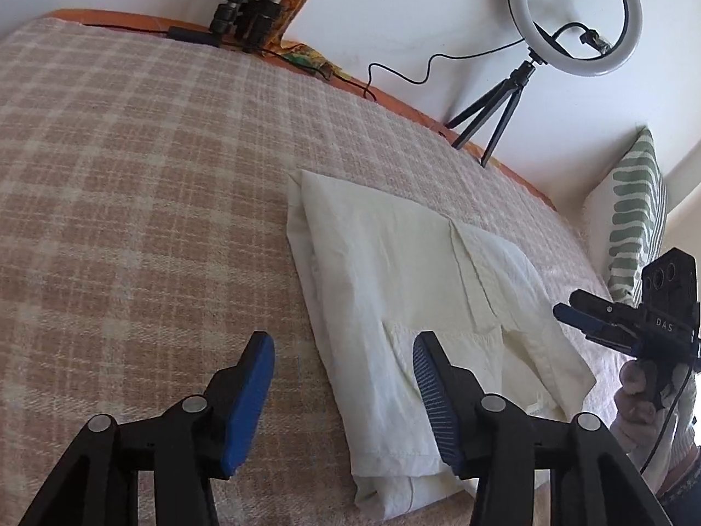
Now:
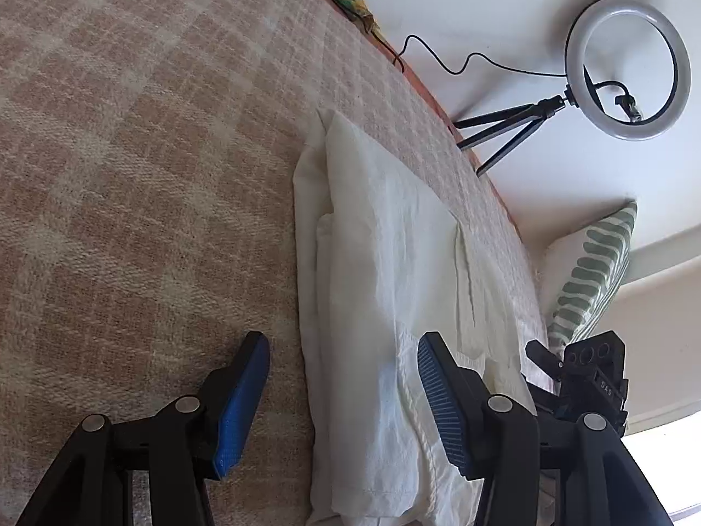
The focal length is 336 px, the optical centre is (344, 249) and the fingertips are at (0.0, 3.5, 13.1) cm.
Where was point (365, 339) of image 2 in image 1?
[353, 342]
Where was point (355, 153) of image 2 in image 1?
[322, 200]
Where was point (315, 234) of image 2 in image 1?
[311, 273]
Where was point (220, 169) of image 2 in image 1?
[227, 246]
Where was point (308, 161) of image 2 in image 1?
[294, 218]
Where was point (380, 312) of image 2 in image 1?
[363, 314]
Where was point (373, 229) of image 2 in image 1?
[346, 255]
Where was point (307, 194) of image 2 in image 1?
[299, 243]
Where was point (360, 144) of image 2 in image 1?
[325, 191]
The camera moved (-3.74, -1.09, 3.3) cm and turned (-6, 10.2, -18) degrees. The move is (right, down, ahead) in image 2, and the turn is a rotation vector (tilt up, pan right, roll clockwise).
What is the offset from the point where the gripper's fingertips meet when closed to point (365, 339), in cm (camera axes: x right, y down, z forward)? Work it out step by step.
Match in image 1: (353, 342)
Lens distortion: small
Corrected for the turn = (353, 342) rotated by (6, -10.2, 18) degrees = (270, 296)
Parallax in x = 270 - 365 = -95 px
Pixels from centre = 270 - 344 = -74 px
Depth = (focal length * move right - pixels from centre * move ahead) / parallax = (336 * (-3.74) - (-74) * 3.3) / (-95) = (-1256.64 - (-244.2)) / (-95) = -1012.44 / (-95) = 10.7 cm
Right of the camera = (x - centre x) * depth / focal length = (365 - 344) * 10.7 / 336 = 0.7 cm
Down from the camera = (y - centre y) * depth / focal length = (339 - 249) * 10.7 / 336 = 2.9 cm
Offset = (right, down, depth) - fingertips = (0.7, 2.9, 10.7) - (0.0, 3.5, 13.1) = (0.7, -0.6, -2.4) cm
Between the fingers? maybe
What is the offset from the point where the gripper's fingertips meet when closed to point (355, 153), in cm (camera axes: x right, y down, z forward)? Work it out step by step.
Match in image 1: (322, 200)
Lens distortion: small
Corrected for the turn = (322, 200) rotated by (6, -10.2, 18) degrees = (283, 148)
Parallax in x = 283 - 355 = -72 px
Pixels from centre = 283 - 344 = -61 px
Depth = (focal length * move right - pixels from centre * move ahead) / parallax = (336 * (-3.74) - (-61) * 3.3) / (-72) = (-1256.64 - (-201.3)) / (-72) = -1055.34 / (-72) = 14.7 cm
Right of the camera = (x - centre x) * depth / focal length = (355 - 344) * 14.7 / 336 = 0.5 cm
Down from the camera = (y - centre y) * depth / focal length = (153 - 249) * 14.7 / 336 = -4.2 cm
Offset = (right, down, depth) - fingertips = (0.5, -4.2, 14.7) - (0.0, 3.5, 13.1) = (0.5, -7.7, 1.6) cm
Between the fingers? no
